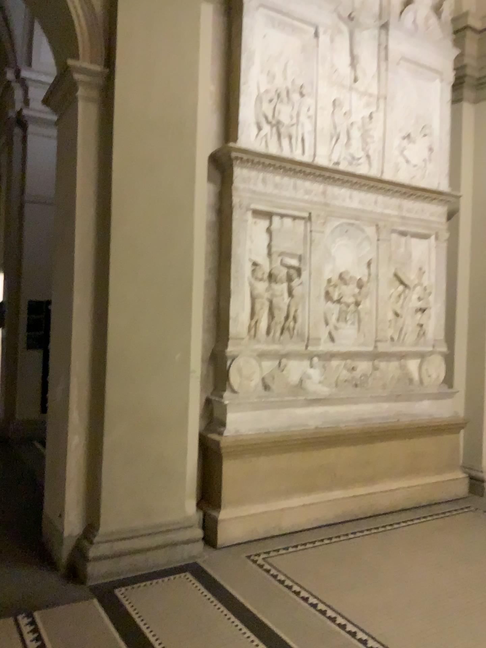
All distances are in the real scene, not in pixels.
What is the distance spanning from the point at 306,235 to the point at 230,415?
162cm

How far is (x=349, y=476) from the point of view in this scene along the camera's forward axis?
4.55m

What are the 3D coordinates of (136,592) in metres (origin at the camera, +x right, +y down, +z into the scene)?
(-0.61, 1.59, 3.13)

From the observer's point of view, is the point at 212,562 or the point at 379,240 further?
the point at 379,240

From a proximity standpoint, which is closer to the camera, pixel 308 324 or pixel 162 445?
pixel 162 445

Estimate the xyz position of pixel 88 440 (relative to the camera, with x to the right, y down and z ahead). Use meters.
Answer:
(-1.00, 0.80, 3.53)

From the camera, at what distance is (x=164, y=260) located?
142 inches

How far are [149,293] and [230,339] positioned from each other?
85cm

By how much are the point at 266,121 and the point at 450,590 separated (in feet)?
11.5

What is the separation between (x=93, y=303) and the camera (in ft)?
11.6

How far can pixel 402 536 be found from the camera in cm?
415

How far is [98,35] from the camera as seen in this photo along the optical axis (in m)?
3.46

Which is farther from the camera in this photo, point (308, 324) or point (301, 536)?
point (308, 324)

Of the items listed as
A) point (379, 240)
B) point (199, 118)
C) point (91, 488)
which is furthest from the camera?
point (379, 240)

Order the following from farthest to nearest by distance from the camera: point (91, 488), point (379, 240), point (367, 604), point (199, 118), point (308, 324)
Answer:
point (379, 240) → point (308, 324) → point (199, 118) → point (91, 488) → point (367, 604)

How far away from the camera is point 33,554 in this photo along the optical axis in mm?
3633

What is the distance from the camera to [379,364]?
488 centimetres

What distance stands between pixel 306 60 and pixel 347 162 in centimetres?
89

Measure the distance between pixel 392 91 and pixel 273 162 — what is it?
5.32 ft

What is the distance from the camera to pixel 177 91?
11.9 feet

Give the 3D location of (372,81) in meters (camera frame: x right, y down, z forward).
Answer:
(1.17, -2.12, 4.87)

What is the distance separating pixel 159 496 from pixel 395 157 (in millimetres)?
3585

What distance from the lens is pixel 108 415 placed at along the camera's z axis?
3436 mm
